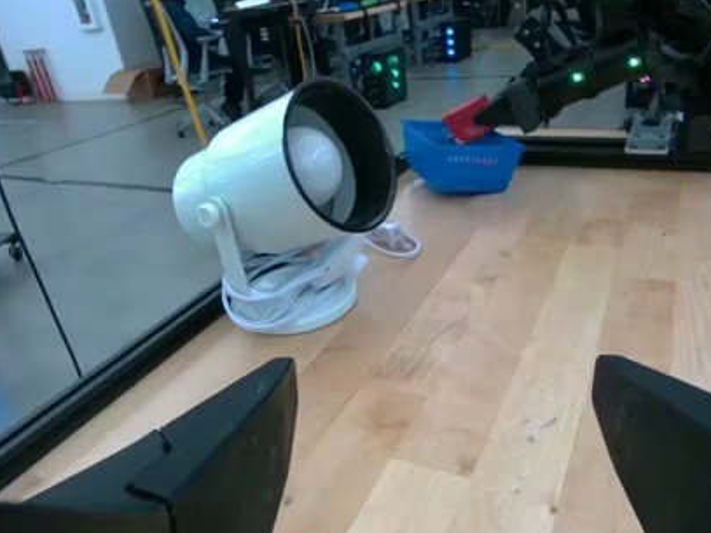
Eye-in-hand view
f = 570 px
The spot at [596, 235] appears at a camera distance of 53.6 centimeters.
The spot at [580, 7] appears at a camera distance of 54.7 centimeters.
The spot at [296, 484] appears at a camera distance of 31.6 centimeters.
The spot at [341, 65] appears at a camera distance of 486.6 centimeters.
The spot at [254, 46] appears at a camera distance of 465.2 centimeters.
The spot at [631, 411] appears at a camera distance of 8.9 centimeters.
